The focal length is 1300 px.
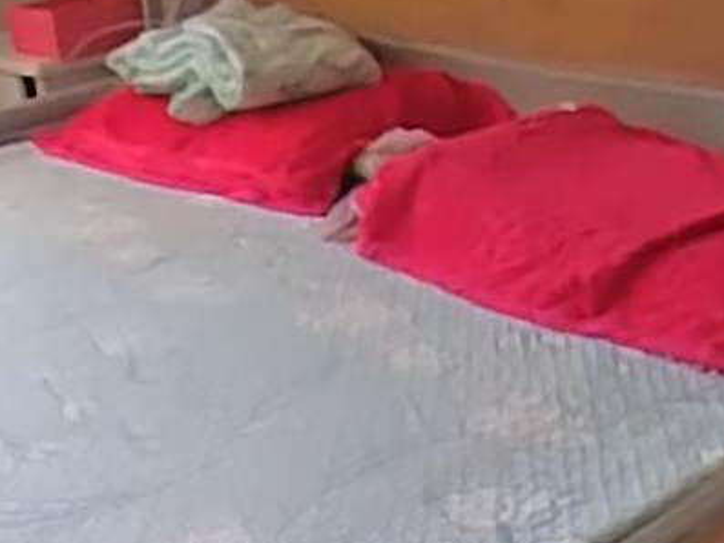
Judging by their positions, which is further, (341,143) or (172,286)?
(341,143)

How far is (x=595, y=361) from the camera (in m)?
1.373

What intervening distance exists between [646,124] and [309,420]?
660mm

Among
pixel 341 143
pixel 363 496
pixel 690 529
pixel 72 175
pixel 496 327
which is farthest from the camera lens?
pixel 72 175

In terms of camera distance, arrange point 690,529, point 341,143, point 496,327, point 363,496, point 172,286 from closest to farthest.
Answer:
point 690,529
point 363,496
point 496,327
point 172,286
point 341,143

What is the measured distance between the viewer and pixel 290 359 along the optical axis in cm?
147.0

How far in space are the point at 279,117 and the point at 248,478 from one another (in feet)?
2.895

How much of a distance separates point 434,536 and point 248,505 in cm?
18.3

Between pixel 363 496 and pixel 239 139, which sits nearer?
pixel 363 496

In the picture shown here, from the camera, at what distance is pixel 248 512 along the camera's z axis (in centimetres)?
117.3

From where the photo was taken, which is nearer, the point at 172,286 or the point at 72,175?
the point at 172,286

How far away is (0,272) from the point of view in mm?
1742

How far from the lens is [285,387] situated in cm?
140.9

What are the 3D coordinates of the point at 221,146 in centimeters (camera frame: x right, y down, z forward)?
(-22.0, -19.4, 204.3)

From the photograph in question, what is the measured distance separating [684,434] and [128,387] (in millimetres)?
589

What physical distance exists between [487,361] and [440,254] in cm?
25.0

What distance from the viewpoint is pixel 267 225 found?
1875 mm

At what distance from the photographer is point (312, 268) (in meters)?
1.694

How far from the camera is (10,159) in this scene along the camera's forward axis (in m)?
2.198

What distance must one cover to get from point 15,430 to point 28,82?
1229 millimetres

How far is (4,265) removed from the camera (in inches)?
69.86

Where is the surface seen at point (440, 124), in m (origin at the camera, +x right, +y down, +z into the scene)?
(0.111, -0.208, 1.896)

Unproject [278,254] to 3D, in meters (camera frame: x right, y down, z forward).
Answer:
(-0.112, -0.023, 1.731)
